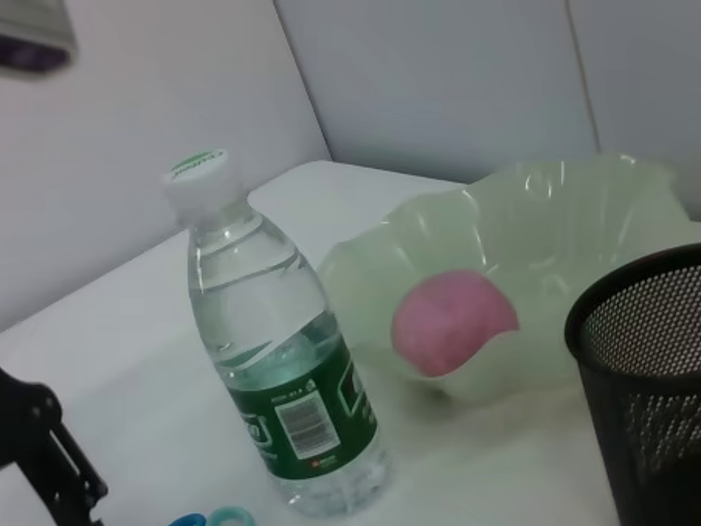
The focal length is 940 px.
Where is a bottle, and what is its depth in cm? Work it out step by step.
Pixel: (269, 332)
Edges: (195, 155), (346, 512)
Size in the image = √((346 - 195)² + (512 - 155)²) = 388 px
Actual size ≈ 17.9 cm
Depth = focal length × actual size / size in the image = 940 × 17.9 / 388 = 43.4 cm
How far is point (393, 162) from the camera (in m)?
0.859
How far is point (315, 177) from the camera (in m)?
0.895
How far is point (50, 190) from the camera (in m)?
0.826
